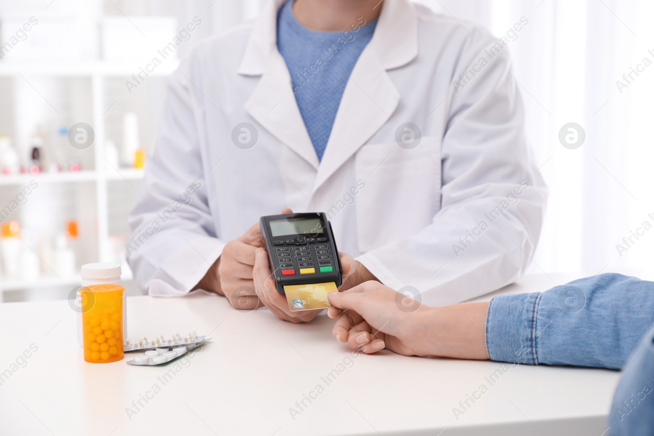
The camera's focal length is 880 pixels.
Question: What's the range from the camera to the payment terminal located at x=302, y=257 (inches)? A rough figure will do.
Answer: 37

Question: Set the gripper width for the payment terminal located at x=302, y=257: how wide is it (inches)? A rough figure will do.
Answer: 3

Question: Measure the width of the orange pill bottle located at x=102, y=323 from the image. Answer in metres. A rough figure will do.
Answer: 0.04

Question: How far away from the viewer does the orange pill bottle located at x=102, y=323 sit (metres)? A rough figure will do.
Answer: 0.86

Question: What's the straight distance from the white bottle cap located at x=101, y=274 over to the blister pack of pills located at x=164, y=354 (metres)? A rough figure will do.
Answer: 0.11

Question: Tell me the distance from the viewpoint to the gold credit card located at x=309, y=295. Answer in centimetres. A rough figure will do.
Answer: 92

